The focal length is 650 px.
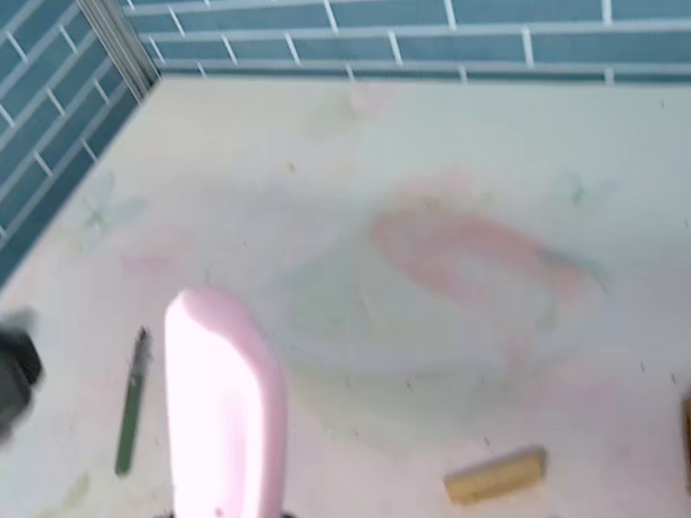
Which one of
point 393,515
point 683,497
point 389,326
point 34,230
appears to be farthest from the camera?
point 34,230

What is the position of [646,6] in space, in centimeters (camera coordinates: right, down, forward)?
(22.4, -18.6, 53.9)

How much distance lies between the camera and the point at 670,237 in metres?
0.498

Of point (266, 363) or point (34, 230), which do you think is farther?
point (34, 230)

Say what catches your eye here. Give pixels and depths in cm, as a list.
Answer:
- green pen (131, 415): 52.2 cm
- pale pink cap (223, 435): 8.0 cm

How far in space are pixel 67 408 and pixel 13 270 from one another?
27.0cm

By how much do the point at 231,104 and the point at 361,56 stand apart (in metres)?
0.161

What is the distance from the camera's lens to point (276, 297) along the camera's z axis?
21.94 inches

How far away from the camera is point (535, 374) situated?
0.465m

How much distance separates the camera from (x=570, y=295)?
492mm

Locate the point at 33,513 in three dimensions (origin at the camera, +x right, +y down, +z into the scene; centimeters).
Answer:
(-25.0, 18.9, 49.7)

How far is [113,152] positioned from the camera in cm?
75.6

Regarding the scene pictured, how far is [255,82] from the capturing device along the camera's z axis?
75.3cm

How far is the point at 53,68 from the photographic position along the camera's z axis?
73.2 centimetres

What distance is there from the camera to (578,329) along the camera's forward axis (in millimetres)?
475

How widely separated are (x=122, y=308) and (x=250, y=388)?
559 mm

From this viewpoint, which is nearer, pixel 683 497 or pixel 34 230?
pixel 683 497

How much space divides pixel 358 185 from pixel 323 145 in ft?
0.231
